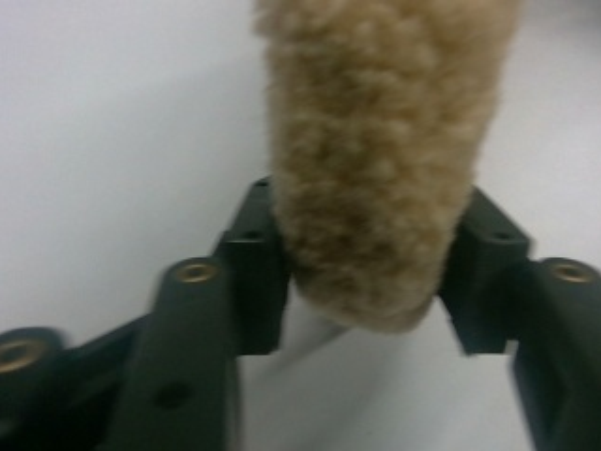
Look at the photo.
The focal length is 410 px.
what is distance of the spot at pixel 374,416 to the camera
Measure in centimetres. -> 12.2 centimetres
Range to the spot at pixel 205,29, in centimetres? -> 18.7 centimetres
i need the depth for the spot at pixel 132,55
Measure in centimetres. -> 17.3 centimetres
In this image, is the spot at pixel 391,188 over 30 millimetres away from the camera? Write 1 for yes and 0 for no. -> 1
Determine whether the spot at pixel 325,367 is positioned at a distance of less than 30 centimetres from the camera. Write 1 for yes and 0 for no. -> 1
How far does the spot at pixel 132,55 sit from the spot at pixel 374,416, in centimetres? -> 16.5 centimetres
